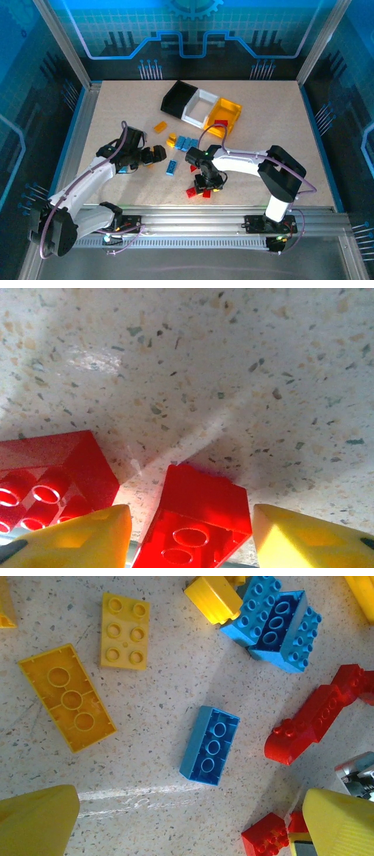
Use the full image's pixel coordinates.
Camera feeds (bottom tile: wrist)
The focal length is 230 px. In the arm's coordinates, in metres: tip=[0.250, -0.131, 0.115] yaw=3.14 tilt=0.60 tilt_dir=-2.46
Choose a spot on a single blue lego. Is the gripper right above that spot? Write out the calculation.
Single blue lego: pixel (210, 745)
Spot straight below the gripper: (131, 745)
Gap right in the image ≈ 0.066 m
Gap up in the image ≈ -0.005 m
Image right, in the arm's axes = (cos(yaw), sin(yaw)) = (cos(3.14), sin(3.14)) = (-1.000, 0.002)
Image up, in the arm's axes = (-sin(yaw), cos(yaw)) = (-0.002, -1.000)
Move = gap right × image right + gap up × image up = 0.066 × (-1.000, 0.002) + (-0.005) × (-0.002, -1.000) = (-0.066, 0.005) m
Goal = tip + move = (0.250, -0.131) + (-0.066, 0.005) = (0.184, -0.126) m
Length of the move = √((-0.066)² + 0.005²) = 0.066 m
Lined up (within 0.02 m)? 0.066 ≥ 0.02, so no
